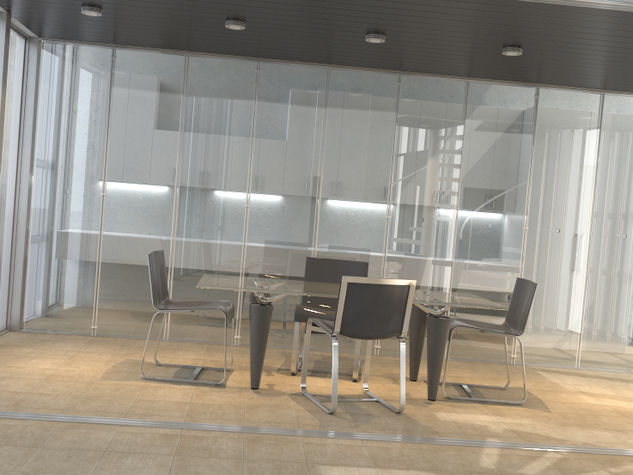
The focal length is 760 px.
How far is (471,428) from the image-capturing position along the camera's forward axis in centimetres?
498

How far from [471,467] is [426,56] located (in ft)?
11.7

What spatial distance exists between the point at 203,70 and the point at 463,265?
121 inches

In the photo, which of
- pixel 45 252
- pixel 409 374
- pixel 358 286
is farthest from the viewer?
pixel 45 252

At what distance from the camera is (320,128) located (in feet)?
23.6

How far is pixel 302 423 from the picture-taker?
476cm

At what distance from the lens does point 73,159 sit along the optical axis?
6.97 metres

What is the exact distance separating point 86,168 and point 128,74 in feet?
3.13

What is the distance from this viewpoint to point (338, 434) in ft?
14.9

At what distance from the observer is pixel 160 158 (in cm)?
706

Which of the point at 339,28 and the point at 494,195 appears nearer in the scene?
the point at 339,28

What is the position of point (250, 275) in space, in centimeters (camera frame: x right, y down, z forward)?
(-62, 35, 714)

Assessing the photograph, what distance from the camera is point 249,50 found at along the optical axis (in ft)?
22.0

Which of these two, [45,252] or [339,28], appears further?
[45,252]

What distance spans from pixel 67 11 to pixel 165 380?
2.89 meters

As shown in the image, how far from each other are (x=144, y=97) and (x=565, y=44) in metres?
3.68

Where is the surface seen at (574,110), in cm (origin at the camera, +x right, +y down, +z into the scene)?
(247, -122, 738)

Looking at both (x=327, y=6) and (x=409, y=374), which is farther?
(x=409, y=374)

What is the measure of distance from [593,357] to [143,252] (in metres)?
4.46

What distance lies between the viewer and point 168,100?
277 inches

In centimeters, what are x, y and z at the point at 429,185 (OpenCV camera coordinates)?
(108, -49, 728)

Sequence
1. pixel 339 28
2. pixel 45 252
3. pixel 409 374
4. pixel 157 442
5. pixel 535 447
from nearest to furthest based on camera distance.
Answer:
1. pixel 157 442
2. pixel 535 447
3. pixel 339 28
4. pixel 409 374
5. pixel 45 252

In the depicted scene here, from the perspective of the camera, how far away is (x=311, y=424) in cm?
473
